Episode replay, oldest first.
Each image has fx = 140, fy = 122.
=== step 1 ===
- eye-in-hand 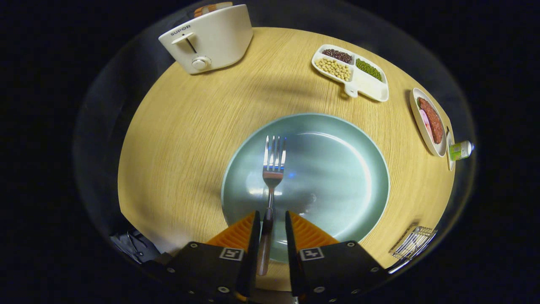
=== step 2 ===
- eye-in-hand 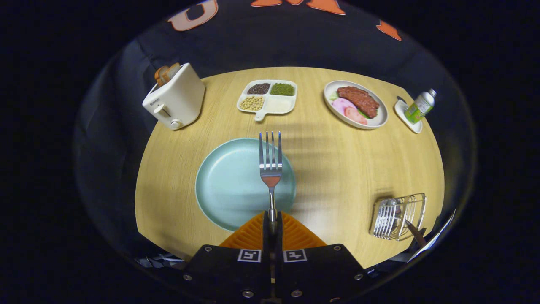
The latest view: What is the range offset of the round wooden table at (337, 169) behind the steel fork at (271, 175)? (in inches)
approximately 4.8 inches
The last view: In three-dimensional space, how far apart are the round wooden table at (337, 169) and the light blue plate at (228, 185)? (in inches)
approximately 9.5 inches
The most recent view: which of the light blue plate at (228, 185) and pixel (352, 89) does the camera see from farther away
pixel (352, 89)
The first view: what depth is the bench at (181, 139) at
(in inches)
approximately 7.4 inches
